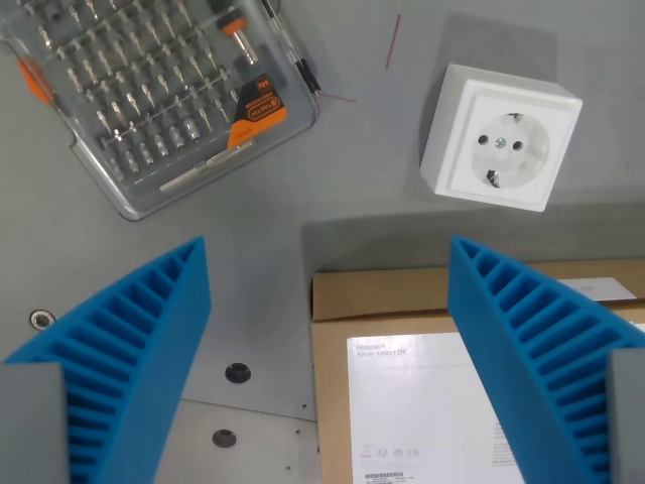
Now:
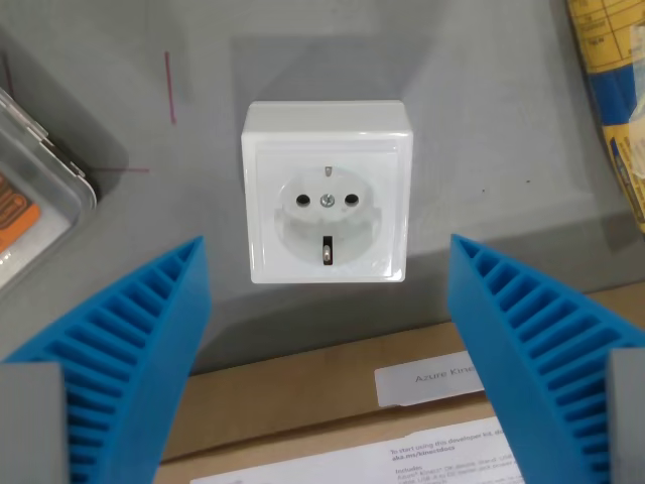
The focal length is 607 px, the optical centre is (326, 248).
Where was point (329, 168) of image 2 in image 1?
[519, 116]
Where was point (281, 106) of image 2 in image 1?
[475, 70]
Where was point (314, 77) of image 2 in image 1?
[500, 54]
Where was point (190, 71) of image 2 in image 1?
[413, 32]
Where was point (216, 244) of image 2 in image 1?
[385, 169]
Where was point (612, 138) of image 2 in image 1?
out of view
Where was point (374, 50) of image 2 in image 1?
[547, 43]
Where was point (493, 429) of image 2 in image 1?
hidden
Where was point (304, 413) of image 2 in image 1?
[442, 302]
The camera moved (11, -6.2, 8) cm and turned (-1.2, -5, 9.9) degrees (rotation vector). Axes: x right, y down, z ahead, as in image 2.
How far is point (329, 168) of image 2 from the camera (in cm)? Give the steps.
Same point in image 1: (519, 116)
Lens distortion: small
Without the rotation = (519, 116) rotated by (1.2, 5, -9.9) degrees = (552, 61)
Shift in x = 552 - 329 = 223 px
Pixels from centre = 552 - 326 = 226 px
Depth = (focal length * move right - pixels from centre * move ahead) / shift = (607 * 11 - 226 * 8) / 223 = (6677 - 1808) / 223 = 4869 / 223 = 21.8 cm
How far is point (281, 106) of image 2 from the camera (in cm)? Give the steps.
Same point in image 1: (475, 70)
Lens distortion: small
Without the rotation = (475, 70) rotated by (1.2, 5, -9.9) degrees = (498, 23)
Shift in x = 498 - 281 = 217 px
Pixels from centre = 498 - 326 = 172 px
Depth = (focal length * move right - pixels from centre * move ahead) / shift = (607 * 11 - 172 * 8) / 217 = (6677 - 1376) / 217 = 5301 / 217 = 24.4 cm
